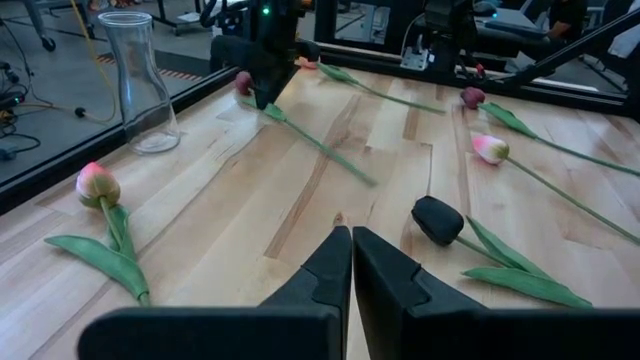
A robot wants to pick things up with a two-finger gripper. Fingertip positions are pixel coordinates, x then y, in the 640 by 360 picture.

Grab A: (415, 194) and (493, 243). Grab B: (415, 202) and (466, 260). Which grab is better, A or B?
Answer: B

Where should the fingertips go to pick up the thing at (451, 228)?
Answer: [[401, 201], [478, 256]]

